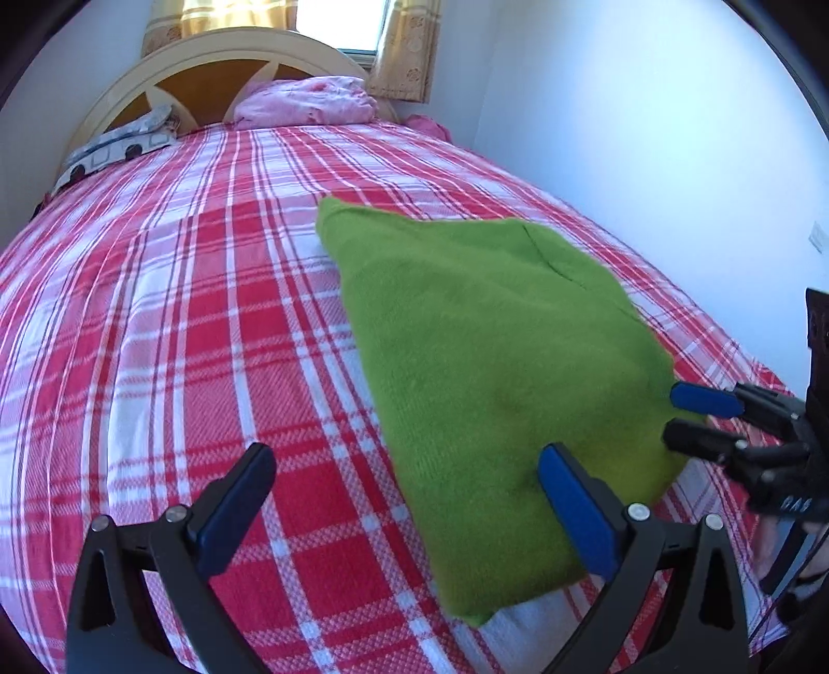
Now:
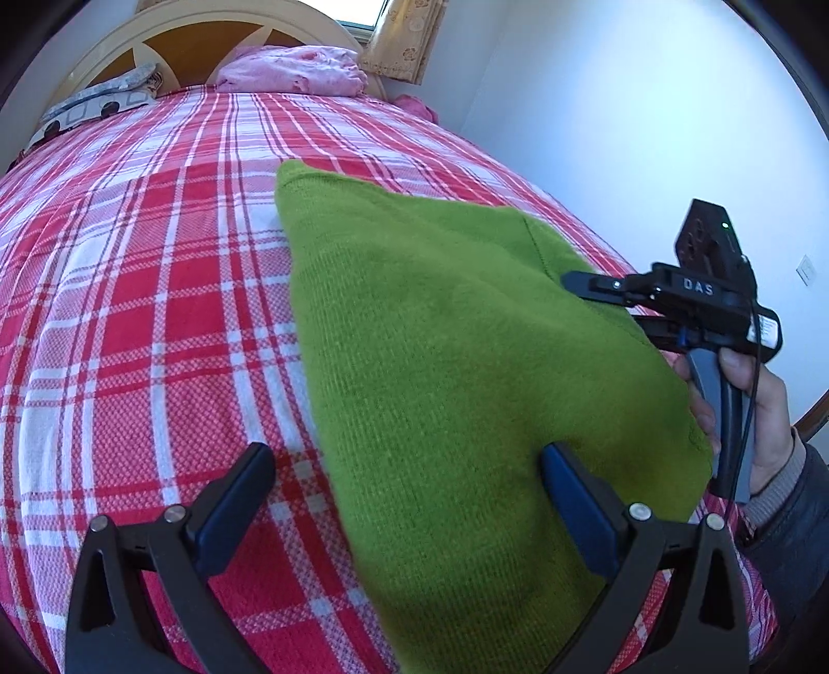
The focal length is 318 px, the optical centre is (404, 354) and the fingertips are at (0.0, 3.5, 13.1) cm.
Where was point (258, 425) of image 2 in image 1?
[322, 394]
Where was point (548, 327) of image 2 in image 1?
[547, 314]
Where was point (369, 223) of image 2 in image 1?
[397, 245]
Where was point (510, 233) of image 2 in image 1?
[515, 241]
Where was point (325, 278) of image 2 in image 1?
[367, 287]
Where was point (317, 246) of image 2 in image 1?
[357, 266]
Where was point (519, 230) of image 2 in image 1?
[521, 237]
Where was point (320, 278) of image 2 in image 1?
[364, 288]
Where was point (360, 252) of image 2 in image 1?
[391, 268]
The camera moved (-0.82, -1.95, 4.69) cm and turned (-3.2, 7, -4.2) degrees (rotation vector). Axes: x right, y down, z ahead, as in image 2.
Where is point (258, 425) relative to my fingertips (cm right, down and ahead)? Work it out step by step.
Same point in image 1: (322, 394)
Lens distortion: too large to triangulate
Depth by eye ≈ 11.4 cm
Right of the camera ≈ -5.8 cm
Down from the camera ≈ 2.8 cm
From the fingertips = (right, down, depth) − fingertips = (-5.8, 2.8, 11.4) − (0.0, 3.5, 13.1) = (-5.8, -0.7, -1.7) cm
Between the fingers? no
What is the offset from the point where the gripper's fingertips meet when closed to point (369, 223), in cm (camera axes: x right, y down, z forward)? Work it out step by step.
Same point in image 1: (397, 245)
Lens distortion: small
Corrected for the turn = (397, 245) rotated by (3.2, -7, 4.2) degrees = (366, 222)
Disparity in x = 366 − 369 = -3 px, too small to triangulate
Depth by eye ≈ 16.4 cm
Right of the camera ≈ -2.0 cm
Down from the camera ≈ -7.2 cm
From the fingertips = (right, down, depth) − fingertips = (-2.0, -7.2, 16.4) − (0.0, 3.5, 13.1) = (-2.0, -10.7, 3.3) cm
Between the fingers? no
